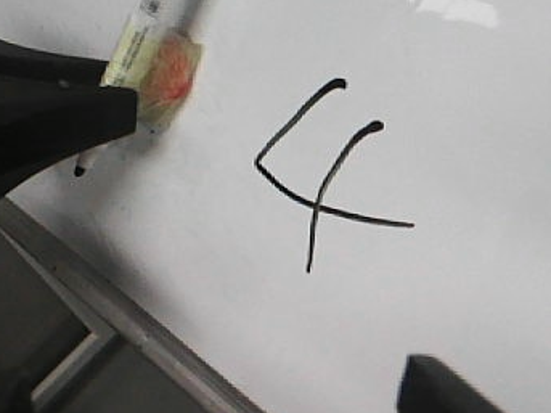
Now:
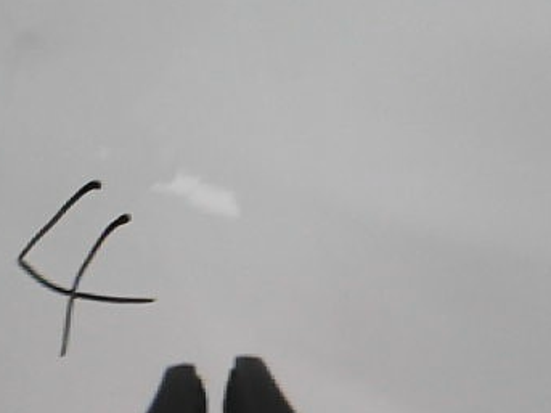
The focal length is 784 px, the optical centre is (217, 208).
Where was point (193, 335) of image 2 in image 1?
[461, 269]
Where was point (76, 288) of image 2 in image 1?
[320, 200]
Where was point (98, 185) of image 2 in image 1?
[343, 84]
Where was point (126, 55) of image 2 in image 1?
out of view
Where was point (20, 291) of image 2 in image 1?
[258, 196]
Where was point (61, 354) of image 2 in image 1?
[307, 269]
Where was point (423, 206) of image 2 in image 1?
out of view
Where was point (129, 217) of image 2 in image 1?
[380, 125]
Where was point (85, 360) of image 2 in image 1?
[333, 279]
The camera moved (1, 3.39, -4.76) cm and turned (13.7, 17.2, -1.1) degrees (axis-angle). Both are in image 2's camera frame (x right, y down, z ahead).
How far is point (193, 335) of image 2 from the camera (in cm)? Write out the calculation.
Match in image 1: (461, 269)
Lens distortion: small
Corrected for the turn = (461, 269) rotated by (-13.7, -17.2, 1.1) degrees = (220, 461)
Disparity in y = 461 - 335 = 126 px
Pixels from centre = 461 - 208 = 253 px
Depth = (focal length * move down - pixels from centre * move ahead) / disparity = (784 * 3.39 - 253 * (-4.76)) / 126 = (2657.76 - (-1204.28)) / 126 = 3862.04 / 126 = 30.7 cm
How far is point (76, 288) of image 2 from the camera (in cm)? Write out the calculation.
Match in image 1: (320, 200)
Lens distortion: small
Corrected for the turn = (320, 200) rotated by (-13.7, -17.2, 1.1) degrees = (79, 392)
Disparity in y = 392 - 288 = 104 px
Pixels from centre = 392 - 208 = 184 px
Depth = (focal length * move down - pixels from centre * move ahead) / disparity = (784 * 3.39 - 184 * (-4.76)) / 104 = (2657.76 - (-875.84)) / 104 = 3533.6 / 104 = 34.0 cm
